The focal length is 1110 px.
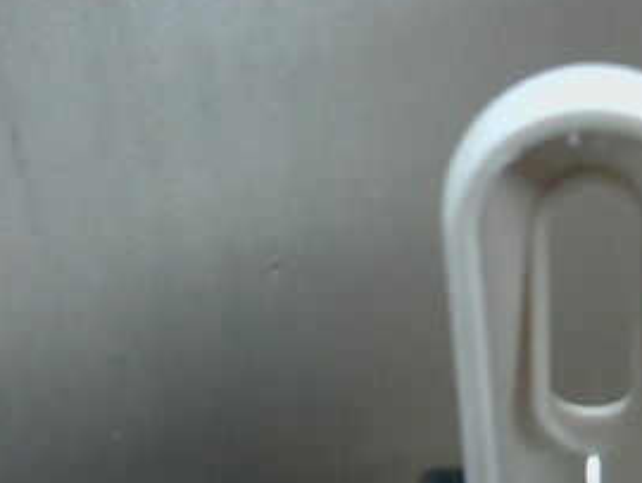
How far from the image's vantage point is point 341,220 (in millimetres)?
233

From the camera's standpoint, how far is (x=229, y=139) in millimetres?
238

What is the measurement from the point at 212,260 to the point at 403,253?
4.1 cm

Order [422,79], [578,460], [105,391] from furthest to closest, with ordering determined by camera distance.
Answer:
[105,391], [422,79], [578,460]

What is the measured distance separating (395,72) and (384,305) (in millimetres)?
48

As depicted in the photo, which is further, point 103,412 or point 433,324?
point 103,412

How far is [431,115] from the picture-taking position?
0.224 metres

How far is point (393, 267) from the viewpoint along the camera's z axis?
23.2 cm

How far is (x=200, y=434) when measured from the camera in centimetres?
25.0

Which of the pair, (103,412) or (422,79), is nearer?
(422,79)

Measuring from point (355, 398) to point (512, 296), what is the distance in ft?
0.341

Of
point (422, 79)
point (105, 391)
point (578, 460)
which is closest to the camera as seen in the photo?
point (578, 460)

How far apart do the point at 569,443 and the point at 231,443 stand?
4.44 inches

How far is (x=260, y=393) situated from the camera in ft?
0.804

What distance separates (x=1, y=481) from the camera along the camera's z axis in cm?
26.7

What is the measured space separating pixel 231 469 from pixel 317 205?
0.205ft

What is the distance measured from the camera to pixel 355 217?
0.232 m

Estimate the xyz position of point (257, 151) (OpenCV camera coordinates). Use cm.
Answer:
(-1.3, -1.9, 23.6)

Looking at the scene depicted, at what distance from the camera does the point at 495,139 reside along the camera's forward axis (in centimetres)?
12.9

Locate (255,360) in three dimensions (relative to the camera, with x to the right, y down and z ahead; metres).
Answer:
(-0.014, 0.026, 0.244)

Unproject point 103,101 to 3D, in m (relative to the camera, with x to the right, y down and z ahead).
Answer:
(-0.045, -0.029, 0.245)

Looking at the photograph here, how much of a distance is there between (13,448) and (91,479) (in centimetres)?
1.9

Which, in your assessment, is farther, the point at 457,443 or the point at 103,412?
the point at 103,412
